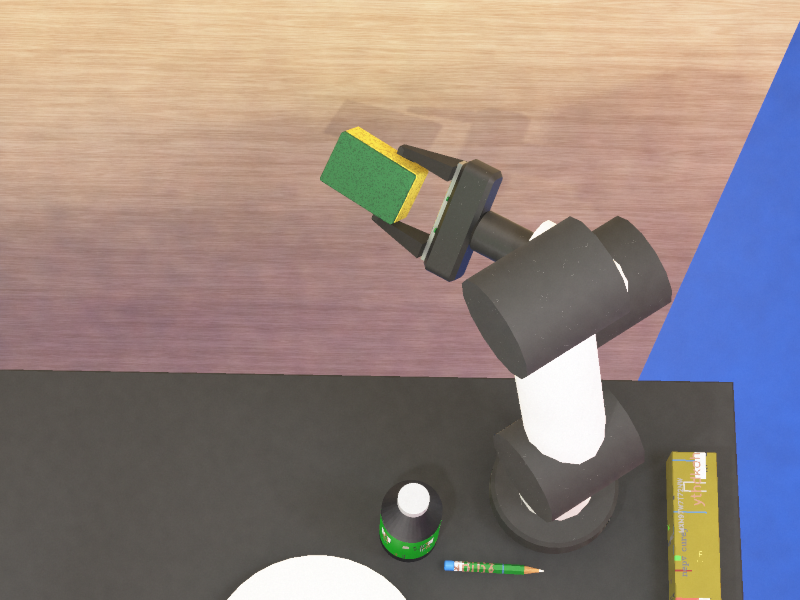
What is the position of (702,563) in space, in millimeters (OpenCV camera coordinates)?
(297, 259, 2096)

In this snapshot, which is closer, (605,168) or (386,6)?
(386,6)

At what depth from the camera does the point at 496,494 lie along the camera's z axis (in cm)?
212.0

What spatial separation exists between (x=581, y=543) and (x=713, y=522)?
0.13m

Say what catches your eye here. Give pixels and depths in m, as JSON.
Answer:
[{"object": "bottle", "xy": [410, 520], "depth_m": 2.022}]

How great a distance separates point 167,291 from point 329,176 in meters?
0.64

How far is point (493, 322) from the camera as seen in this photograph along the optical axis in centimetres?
178.2

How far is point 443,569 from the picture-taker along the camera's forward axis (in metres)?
2.13

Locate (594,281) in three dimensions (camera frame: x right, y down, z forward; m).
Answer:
(0.161, -0.015, 1.764)

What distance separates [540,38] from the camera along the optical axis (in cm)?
200.1

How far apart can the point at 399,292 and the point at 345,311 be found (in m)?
0.10

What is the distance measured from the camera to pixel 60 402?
7.135ft

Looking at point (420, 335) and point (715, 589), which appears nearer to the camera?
point (715, 589)

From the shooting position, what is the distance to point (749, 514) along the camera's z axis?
3.03 m

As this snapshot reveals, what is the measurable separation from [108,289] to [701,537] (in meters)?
0.90

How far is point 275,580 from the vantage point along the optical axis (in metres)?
2.11

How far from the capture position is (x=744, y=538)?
9.888 feet
